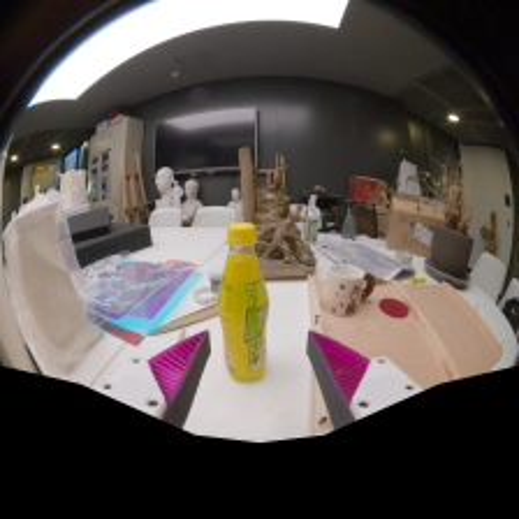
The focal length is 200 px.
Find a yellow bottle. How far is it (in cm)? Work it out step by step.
Pixel: (242, 295)
Edges: (218, 301), (267, 301)
Apparent span = 267 - 218 = 49 px
Actual span ≈ 5.5 cm
Depth = focal length · actual span / apparent span = 200 · 5.5 / 49 = 22.4 cm
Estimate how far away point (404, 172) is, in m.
1.815
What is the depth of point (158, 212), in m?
1.770
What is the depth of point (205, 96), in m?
2.076
